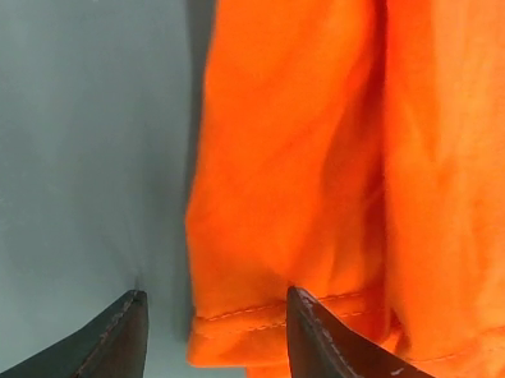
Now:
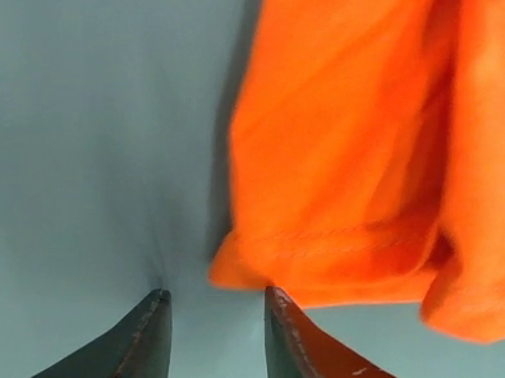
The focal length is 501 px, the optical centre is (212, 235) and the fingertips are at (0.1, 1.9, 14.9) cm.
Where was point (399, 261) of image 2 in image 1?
[371, 326]
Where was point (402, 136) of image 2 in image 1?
[351, 218]
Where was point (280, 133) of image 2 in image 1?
[234, 219]
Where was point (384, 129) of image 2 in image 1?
[332, 214]
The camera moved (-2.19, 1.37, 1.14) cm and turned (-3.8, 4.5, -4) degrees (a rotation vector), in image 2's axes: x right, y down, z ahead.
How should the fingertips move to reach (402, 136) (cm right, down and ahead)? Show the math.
Same point in image 1: (351, 218)
Lens distortion: small
With the camera's turn undone = (351, 218) rotated by (3.8, -4.5, 4) degrees = (312, 194)
Shift in x = 312 - 402 = -90 px
Pixels from centre = 312 - 212 = 100 px
Depth = (focal length × move right - pixels from centre × move ahead) / shift = (501 × (-2.19) - 100 × 1.14) / (-90) = (-1097.19 - 114) / (-90) = -1211.19 / (-90) = 13.5 cm
Right of the camera = (x - centre x) × depth / focal length = (402 - 212) × 13.5 / 501 = 5.1 cm
Down from the camera = (y - centre y) × depth / focal length = (136 - 235) × 13.5 / 501 = -2.7 cm
From the fingertips = (right, down, depth) - fingertips = (5.1, -2.7, 13.5) - (0.1, 1.9, 14.9) = (5.0, -4.6, -1.4) cm
Would the fingertips close on that exact spot? no
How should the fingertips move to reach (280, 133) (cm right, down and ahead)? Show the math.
Same point in image 1: (234, 219)
Lens distortion: small
With the camera's turn undone = (234, 219) rotated by (3.8, -4.5, 4) degrees = (197, 186)
Shift in x = 197 - 280 = -83 px
Pixels from centre = 197 - 212 = -15 px
Depth = (focal length × move right - pixels from centre × move ahead) / shift = (501 × (-2.19) - (-15) × 1.14) / (-83) = (-1097.19 - (-17.1)) / (-83) = -1080.09 / (-83) = 13.0 cm
Right of the camera = (x - centre x) × depth / focal length = (280 - 212) × 13.0 / 501 = 1.8 cm
Down from the camera = (y - centre y) × depth / focal length = (133 - 235) × 13.0 / 501 = -2.6 cm
From the fingertips = (right, down, depth) - fingertips = (1.8, -2.6, 13.0) - (0.1, 1.9, 14.9) = (1.7, -4.5, -1.9) cm
Would the fingertips close on that exact spot? no
